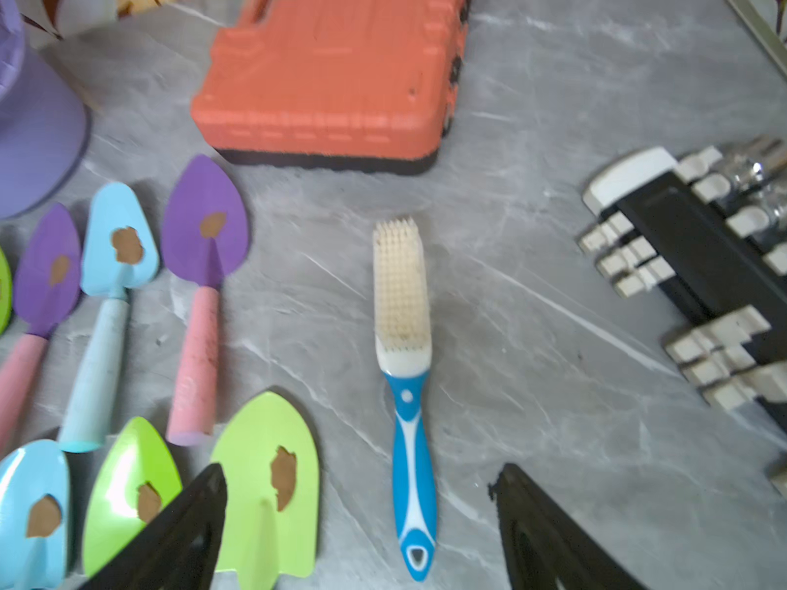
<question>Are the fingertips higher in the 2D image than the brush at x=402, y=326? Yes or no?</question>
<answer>no</answer>
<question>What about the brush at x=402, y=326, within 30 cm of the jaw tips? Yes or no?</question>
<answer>yes</answer>
